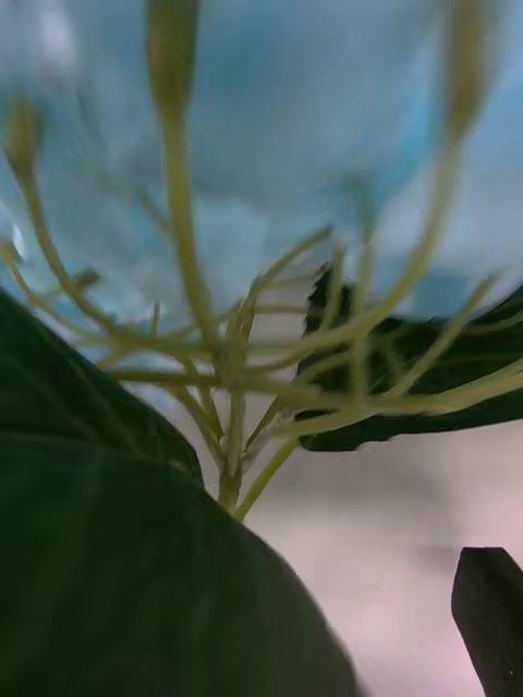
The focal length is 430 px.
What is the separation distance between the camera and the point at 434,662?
0.371 feet
